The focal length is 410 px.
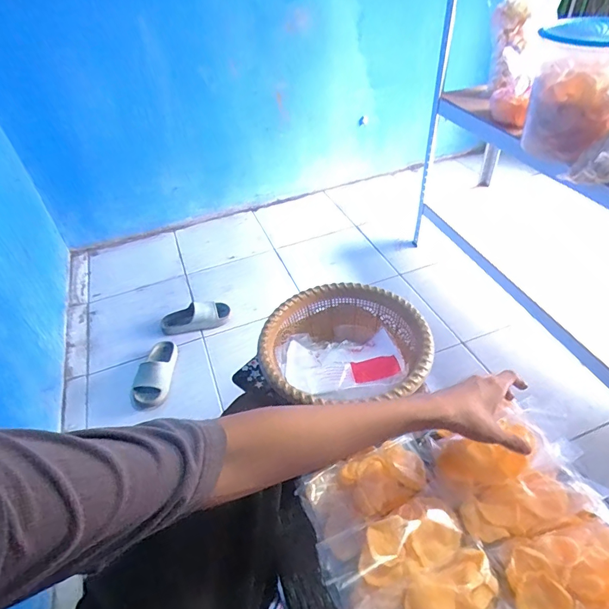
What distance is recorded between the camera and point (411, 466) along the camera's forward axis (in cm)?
60.6

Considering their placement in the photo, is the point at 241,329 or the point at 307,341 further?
the point at 241,329

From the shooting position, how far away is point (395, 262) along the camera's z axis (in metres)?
1.750

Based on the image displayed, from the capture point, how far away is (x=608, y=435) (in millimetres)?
1148

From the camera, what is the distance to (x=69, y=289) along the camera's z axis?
1.738 m

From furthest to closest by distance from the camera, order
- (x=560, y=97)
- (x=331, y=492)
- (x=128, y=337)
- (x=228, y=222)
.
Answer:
(x=228, y=222), (x=128, y=337), (x=560, y=97), (x=331, y=492)

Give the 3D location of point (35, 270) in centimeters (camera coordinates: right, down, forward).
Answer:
(-89.8, -11.3, 138.0)

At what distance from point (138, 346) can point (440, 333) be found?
108.7 centimetres

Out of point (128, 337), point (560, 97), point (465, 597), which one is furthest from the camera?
point (128, 337)

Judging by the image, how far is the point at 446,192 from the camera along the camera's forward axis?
205.6 cm

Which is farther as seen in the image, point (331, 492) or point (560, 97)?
point (560, 97)

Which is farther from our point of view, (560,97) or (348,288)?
(560,97)

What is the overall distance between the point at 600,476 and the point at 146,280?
1.696m

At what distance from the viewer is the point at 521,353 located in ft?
4.535

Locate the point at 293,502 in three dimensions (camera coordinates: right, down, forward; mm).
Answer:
(-16, 280, 585)

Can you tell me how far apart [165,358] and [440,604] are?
1103 millimetres

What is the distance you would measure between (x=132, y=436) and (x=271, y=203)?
6.631 ft

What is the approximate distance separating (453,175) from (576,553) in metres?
1.847

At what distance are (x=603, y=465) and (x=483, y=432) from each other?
34.26 inches

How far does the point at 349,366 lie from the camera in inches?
28.39

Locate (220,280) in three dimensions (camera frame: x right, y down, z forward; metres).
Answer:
(-0.360, -0.101, 1.773)

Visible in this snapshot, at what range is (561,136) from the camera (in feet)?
3.141

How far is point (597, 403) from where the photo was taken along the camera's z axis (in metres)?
1.231
